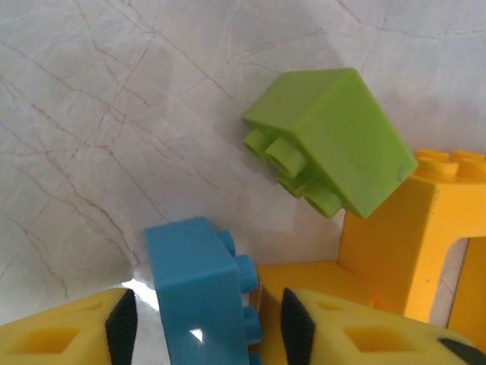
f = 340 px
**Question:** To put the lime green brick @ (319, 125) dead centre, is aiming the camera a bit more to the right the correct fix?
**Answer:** yes

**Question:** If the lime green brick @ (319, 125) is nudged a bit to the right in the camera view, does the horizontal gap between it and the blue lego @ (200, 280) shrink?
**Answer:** no

